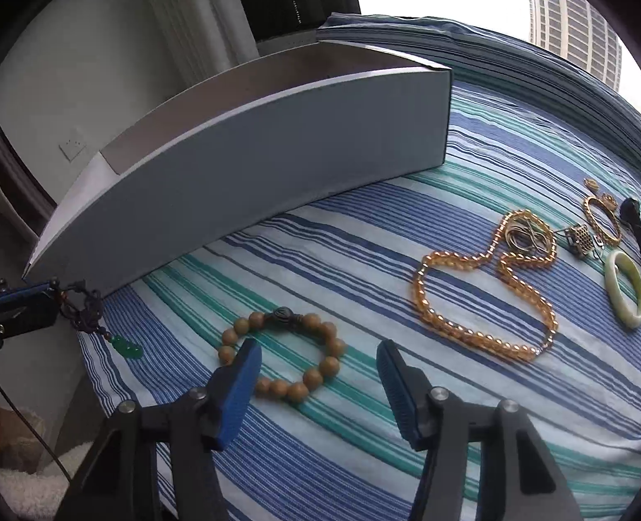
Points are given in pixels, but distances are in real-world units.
The distance separating pixel <183, 266> and pixel <497, 268> is roughly 10 inches.
Depth-wise, of pixel <169, 223> and pixel <258, 129>, the nearer is pixel <258, 129>.
When pixel <183, 266> and pixel <496, 210> are compared by distance to the camera, the closer is pixel <496, 210>.
From the lens, pixel <497, 268> is about 6 inches away.
The camera sees pixel <203, 332> at a depth of 6 inches.
Pixel <343, 421> appears at a camera distance of 5 inches.
The vector from pixel <496, 210> to pixel <258, 129> has a length of 8 inches.
